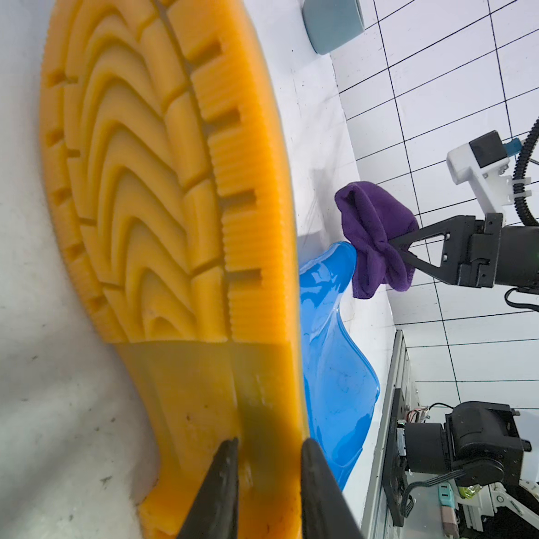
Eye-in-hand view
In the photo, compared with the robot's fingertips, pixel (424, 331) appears higher.
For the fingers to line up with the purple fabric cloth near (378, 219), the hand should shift 0.137 m right.
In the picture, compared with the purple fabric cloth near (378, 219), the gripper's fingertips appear lower.
